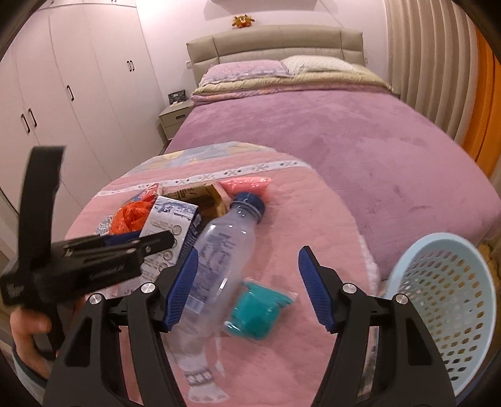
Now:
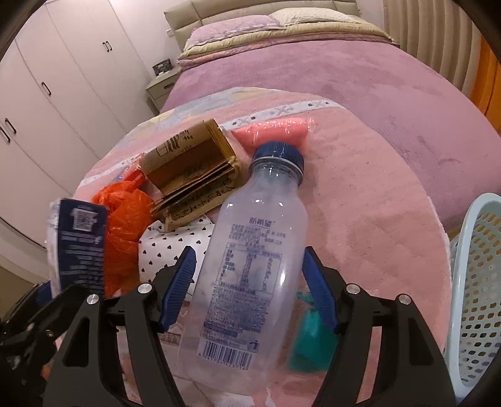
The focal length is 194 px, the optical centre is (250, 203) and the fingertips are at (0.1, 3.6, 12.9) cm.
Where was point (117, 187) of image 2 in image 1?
[140, 204]
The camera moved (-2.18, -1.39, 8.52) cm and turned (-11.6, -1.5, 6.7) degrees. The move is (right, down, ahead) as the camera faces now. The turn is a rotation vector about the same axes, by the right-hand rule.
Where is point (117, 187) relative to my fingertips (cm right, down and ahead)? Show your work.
Match in image 1: (140, 204)
Lens distortion: too large to triangulate
Depth ≈ 14.6 cm
Right of the camera ≈ -12.1 cm
Down from the camera ≈ -1.5 cm
From the fingertips = (right, down, depth) − fingertips = (-12.1, -1.5, 14.6) − (0.1, 3.6, 12.9) = (-12.2, -5.1, 1.7) cm
Would closing now pinch that exact spot? no
